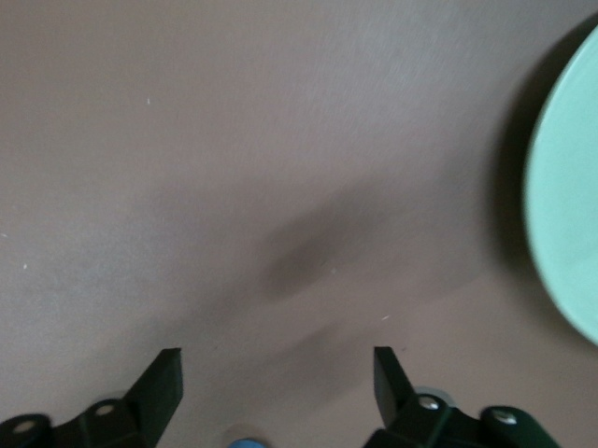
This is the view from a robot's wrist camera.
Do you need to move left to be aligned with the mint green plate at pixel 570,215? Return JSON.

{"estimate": false}

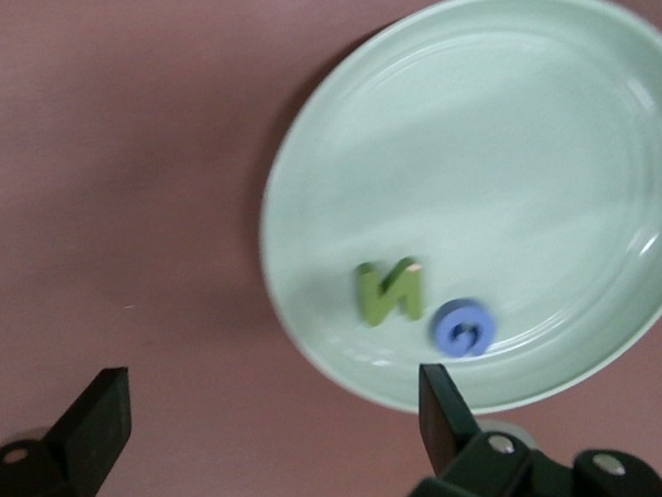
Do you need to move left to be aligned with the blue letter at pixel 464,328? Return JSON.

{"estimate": false}

